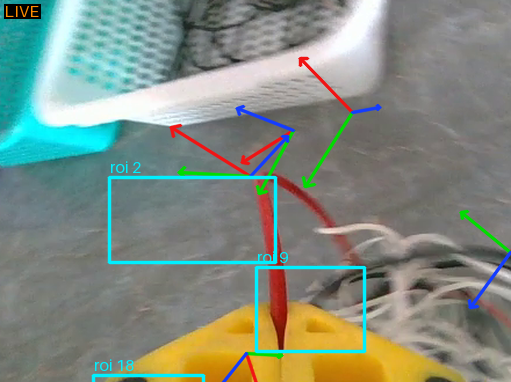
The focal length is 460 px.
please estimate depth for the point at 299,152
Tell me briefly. Estimated at 12.5 in.
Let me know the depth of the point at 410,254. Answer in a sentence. It's 9.9 in away.
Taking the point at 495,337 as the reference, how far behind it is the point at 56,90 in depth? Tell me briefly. Looks like 4.6 in.
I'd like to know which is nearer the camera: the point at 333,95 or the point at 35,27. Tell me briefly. Closer: the point at 333,95
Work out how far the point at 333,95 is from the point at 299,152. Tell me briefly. Around 1.9 in, point to point.
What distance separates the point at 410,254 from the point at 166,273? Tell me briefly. 7.5 in
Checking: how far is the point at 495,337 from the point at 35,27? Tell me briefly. approx 24.1 in
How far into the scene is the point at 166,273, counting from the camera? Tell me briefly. Close to 14.2 in.
